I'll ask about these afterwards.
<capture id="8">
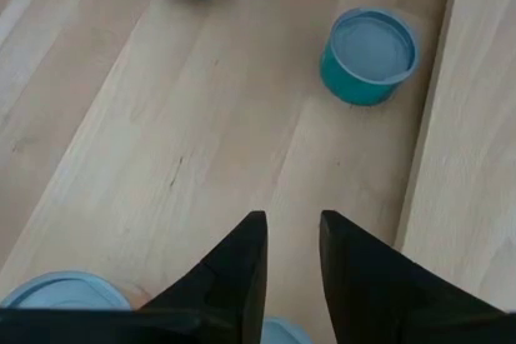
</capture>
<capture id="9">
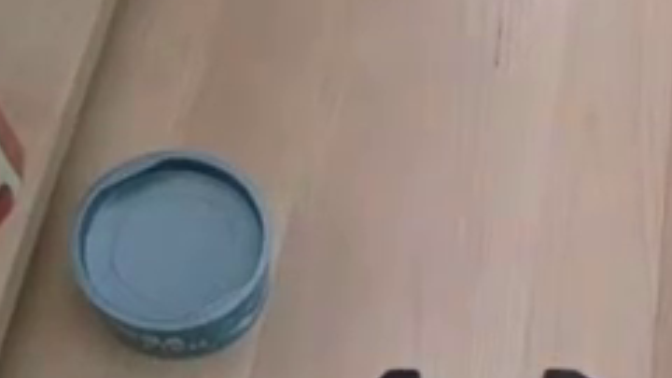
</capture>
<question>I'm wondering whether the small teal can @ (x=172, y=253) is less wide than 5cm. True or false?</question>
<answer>False</answer>
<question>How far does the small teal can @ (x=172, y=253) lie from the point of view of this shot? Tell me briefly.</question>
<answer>Maybe 30.0cm.</answer>
